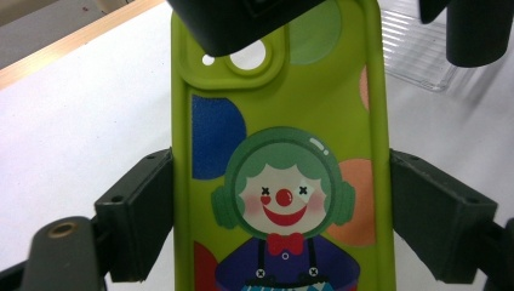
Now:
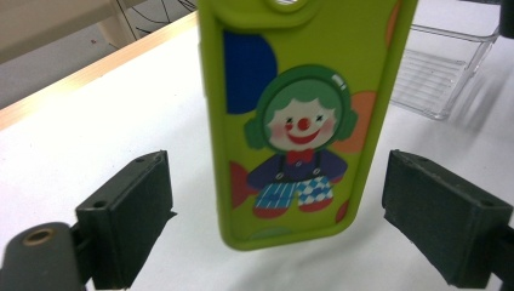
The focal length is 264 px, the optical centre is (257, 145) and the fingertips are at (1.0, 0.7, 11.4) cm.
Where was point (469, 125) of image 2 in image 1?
[468, 97]
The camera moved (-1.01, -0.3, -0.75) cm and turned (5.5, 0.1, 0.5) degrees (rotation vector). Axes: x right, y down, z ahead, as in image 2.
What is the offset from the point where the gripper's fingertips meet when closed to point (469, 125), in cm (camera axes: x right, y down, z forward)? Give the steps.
Match in image 1: (468, 97)
Lens distortion: small
Corrected for the turn = (468, 97) rotated by (-5.5, -0.1, -0.5) degrees = (464, 121)
Shift in x = 464 - 469 = -5 px, too small to triangulate
Depth ≈ 22.5 cm
Right of the camera ≈ 18.3 cm
Down from the camera ≈ -1.8 cm
Offset = (right, down, depth) - fingertips = (18.3, -1.8, 22.5) - (1.0, 0.7, 11.4) = (17.3, -2.5, 11.1) cm
Is that point where the fingertips would close? no
